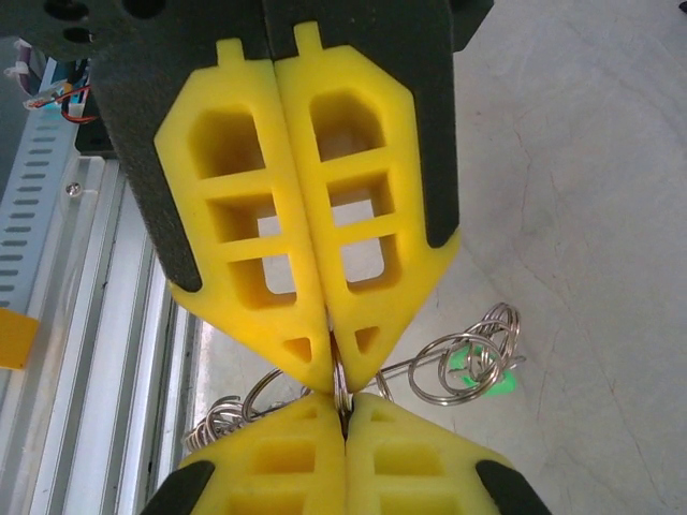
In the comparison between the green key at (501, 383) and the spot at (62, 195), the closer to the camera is the green key at (501, 383).
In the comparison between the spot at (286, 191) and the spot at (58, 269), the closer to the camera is the spot at (286, 191).
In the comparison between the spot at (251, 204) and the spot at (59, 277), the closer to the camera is the spot at (251, 204).
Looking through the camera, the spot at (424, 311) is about 27.2 cm away.
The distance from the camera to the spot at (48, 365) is 26.2 cm.
